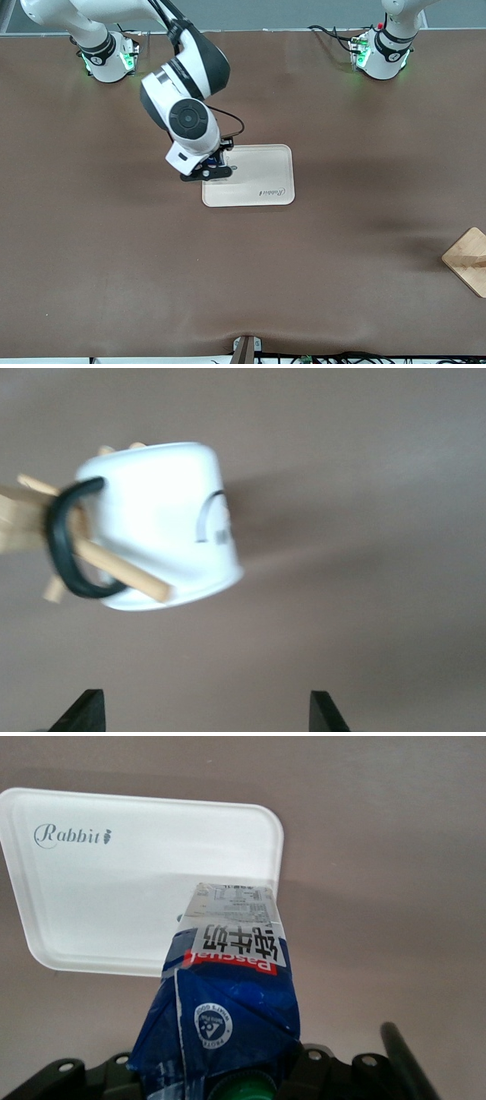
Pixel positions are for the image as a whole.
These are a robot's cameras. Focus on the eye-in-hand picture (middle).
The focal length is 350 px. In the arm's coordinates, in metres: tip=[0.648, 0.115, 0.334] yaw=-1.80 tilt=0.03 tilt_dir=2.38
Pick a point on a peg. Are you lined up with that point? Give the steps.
Peg: at (123, 569)
Where the gripper would land: (226, 594)
Error right in the picture: about -0.041 m
Error up in the picture: about 0.066 m
Picture right, in the arm's axes = (cos(yaw), sin(yaw)) = (cos(-1.80), sin(-1.80)) = (-0.227, -0.974)
Picture up, in the arm's axes = (-sin(yaw), cos(yaw)) = (0.974, -0.227)
Move = error right * picture right + error up * picture up = -0.041 * (-0.227, -0.974) + 0.066 * (0.974, -0.227) = (0.074, 0.025) m
New position = tip + move = (0.648, 0.115) + (0.074, 0.025) = (0.722, 0.140) m
Length of the move = sqrt(0.074^2 + 0.025^2) = 0.078 m
Lined up (within 0.02 m)? 0.078 >= 0.02, so no
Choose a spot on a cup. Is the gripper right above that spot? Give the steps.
Cup: at (162, 521)
Where the gripper would land: (226, 594)
Error right in the picture: about -0.030 m
Error up in the picture: about 0.092 m
Picture right, in the arm's axes = (cos(yaw), sin(yaw)) = (cos(-1.80), sin(-1.80)) = (-0.227, -0.974)
Picture up, in the arm's axes = (-sin(yaw), cos(yaw)) = (0.974, -0.227)
Move = error right * picture right + error up * picture up = -0.030 * (-0.227, -0.974) + 0.092 * (0.974, -0.227) = (0.096, 0.008) m
New position = tip + move = (0.648, 0.115) + (0.096, 0.008) = (0.744, 0.123) m
Length of the move = sqrt(0.096^2 + 0.008^2) = 0.096 m
Lined up (within 0.02 m)? 0.096 >= 0.02, so no
